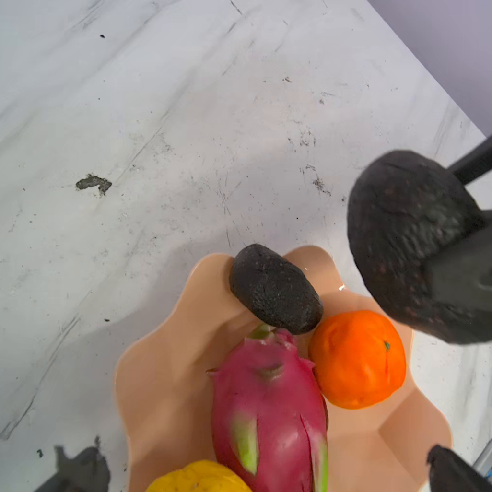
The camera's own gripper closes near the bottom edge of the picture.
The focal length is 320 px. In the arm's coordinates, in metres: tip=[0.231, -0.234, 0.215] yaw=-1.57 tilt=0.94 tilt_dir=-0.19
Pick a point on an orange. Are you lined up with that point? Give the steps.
Orange: pixel (359, 358)
Going straight down, the gripper lands at: (220, 460)
Gap right in the picture ~ 0.094 m
Gap up in the picture ~ 0.060 m
Picture right, in the arm's axes = (cos(yaw), sin(yaw)) = (cos(-1.57), sin(-1.57)) = (0.001, -1.000)
Picture up, in the arm's axes = (-sin(yaw), cos(yaw)) = (1.000, 0.001)
Move = gap right * picture right + gap up * picture up = 0.094 * (0.001, -1.000) + 0.060 * (1.000, 0.001) = (0.060, -0.094) m
Target = tip + move = (0.231, -0.234) + (0.060, -0.094) = (0.291, -0.328) m
Distance to move = sqrt(0.060**2 + (-0.094)**2) = 0.112 m
Lined up (within 0.02 m)? 0.112 >= 0.02, so no
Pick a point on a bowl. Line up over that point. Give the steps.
Bowl: pixel (167, 379)
Going straight down, the gripper lands at: (220, 460)
Gap right in the picture ~ -0.038 m
Gap up in the picture ~ 0.052 m
Picture right, in the arm's axes = (cos(yaw), sin(yaw)) = (cos(-1.57), sin(-1.57)) = (0.001, -1.000)
Picture up, in the arm's axes = (-sin(yaw), cos(yaw)) = (1.000, 0.001)
Move = gap right * picture right + gap up * picture up = -0.038 * (0.001, -1.000) + 0.052 * (1.000, 0.001) = (0.052, 0.038) m
Target = tip + move = (0.231, -0.234) + (0.052, 0.038) = (0.283, -0.196) m
Distance to move = sqrt(0.052**2 + 0.038**2) = 0.064 m
Lined up to begin with (within 0.02 m)? 0.064 >= 0.02, so no
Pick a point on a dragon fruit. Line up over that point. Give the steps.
Dragon fruit: pixel (267, 414)
Going straight down, the gripper lands at: (220, 460)
Gap right in the picture ~ 0.027 m
Gap up in the picture ~ 0.025 m
Picture right, in the arm's axes = (cos(yaw), sin(yaw)) = (cos(-1.57), sin(-1.57)) = (0.001, -1.000)
Picture up, in the arm's axes = (-sin(yaw), cos(yaw)) = (1.000, 0.001)
Move = gap right * picture right + gap up * picture up = 0.027 * (0.001, -1.000) + 0.025 * (1.000, 0.001) = (0.025, -0.027) m
Target = tip + move = (0.231, -0.234) + (0.025, -0.027) = (0.256, -0.261) m
Distance to move = sqrt(0.025**2 + (-0.027)**2) = 0.037 m
Lined up to begin with (within 0.02 m)? 0.037 >= 0.02, so no
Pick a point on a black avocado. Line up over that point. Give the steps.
Black avocado: pixel (406, 239)
Going straight down, the gripper lands at: (220, 460)
Gap right in the picture ~ 0.046 m
Gap up in the picture ~ 0.069 m
Picture right, in the arm's axes = (cos(yaw), sin(yaw)) = (cos(-1.57), sin(-1.57)) = (0.001, -1.000)
Picture up, in the arm's axes = (-sin(yaw), cos(yaw)) = (1.000, 0.001)
Move = gap right * picture right + gap up * picture up = 0.046 * (0.001, -1.000) + 0.069 * (1.000, 0.001) = (0.069, -0.046) m
Target = tip + move = (0.231, -0.234) + (0.069, -0.046) = (0.300, -0.280) m
Distance to move = sqrt(0.069**2 + (-0.046)**2) = 0.083 m
Lined up to begin with (within 0.02 m)? 0.083 >= 0.02, so no
